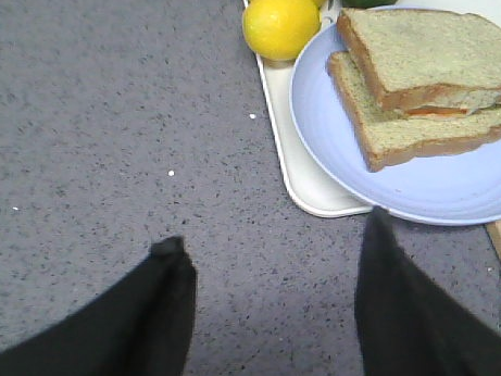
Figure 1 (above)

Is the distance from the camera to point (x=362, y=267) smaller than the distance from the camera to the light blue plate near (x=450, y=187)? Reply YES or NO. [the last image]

YES

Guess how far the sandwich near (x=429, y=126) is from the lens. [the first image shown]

0.407 metres

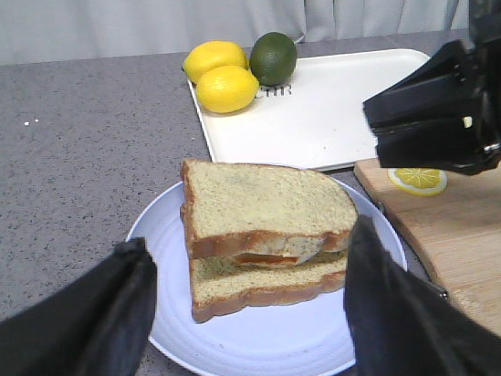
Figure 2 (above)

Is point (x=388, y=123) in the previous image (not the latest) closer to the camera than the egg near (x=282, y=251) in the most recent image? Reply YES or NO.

NO

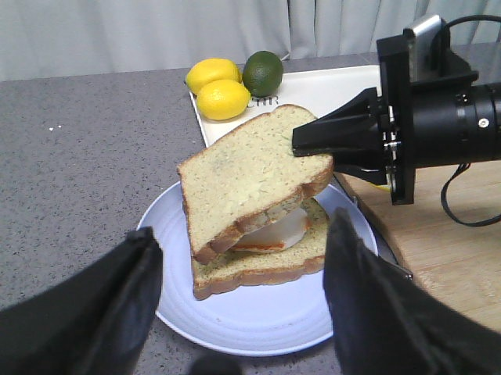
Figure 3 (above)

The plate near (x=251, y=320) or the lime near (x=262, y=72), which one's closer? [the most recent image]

the plate

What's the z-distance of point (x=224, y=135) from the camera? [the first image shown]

0.442 metres

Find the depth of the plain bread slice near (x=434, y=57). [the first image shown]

0.396 metres

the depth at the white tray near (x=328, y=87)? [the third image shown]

0.672 metres

